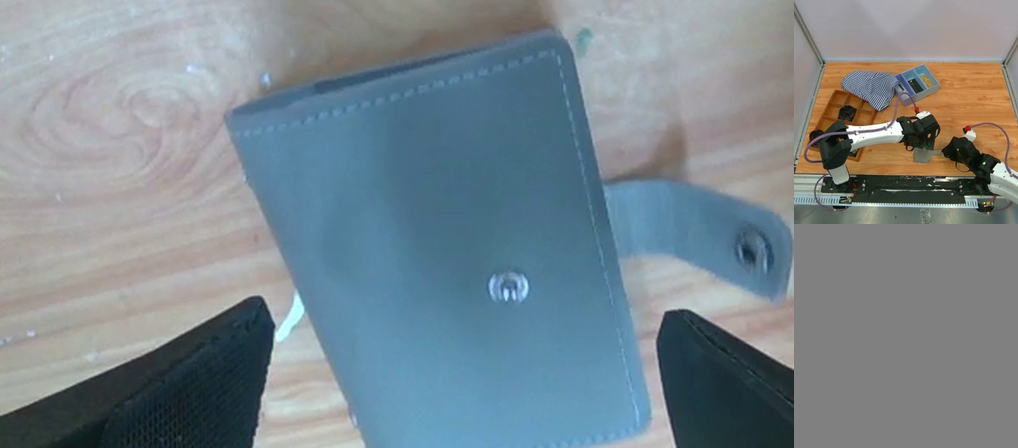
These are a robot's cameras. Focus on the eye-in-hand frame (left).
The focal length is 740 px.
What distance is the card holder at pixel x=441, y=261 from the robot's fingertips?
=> approximately 2.2 cm
